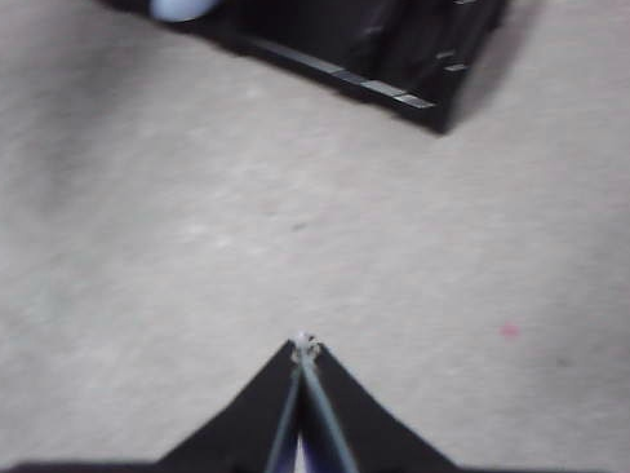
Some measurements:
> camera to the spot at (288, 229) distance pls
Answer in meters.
0.421 meters
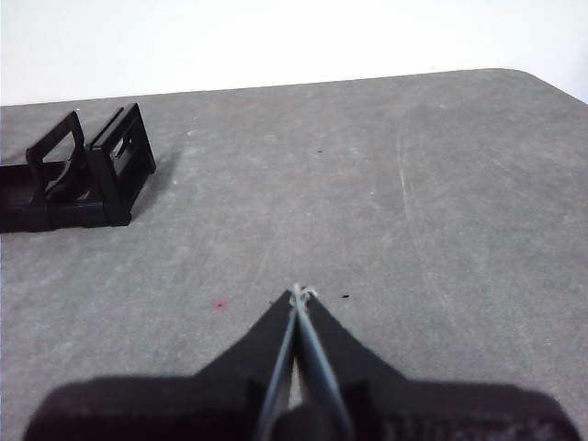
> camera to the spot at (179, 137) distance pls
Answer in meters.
0.559 meters
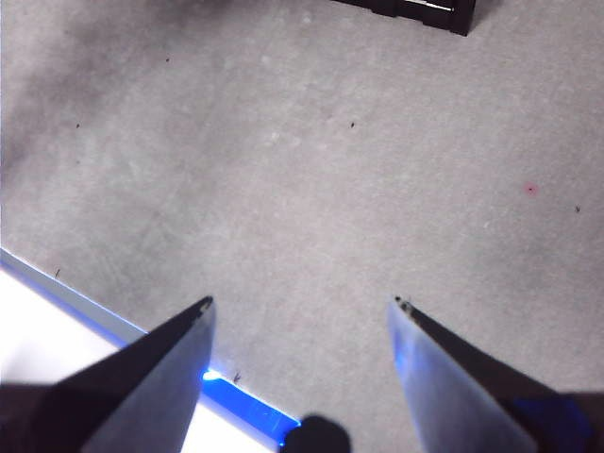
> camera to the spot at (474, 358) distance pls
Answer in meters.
0.094 meters
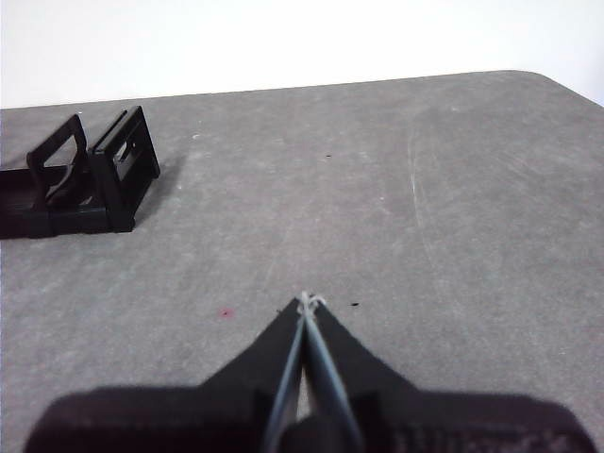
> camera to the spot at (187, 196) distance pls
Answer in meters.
0.434 meters
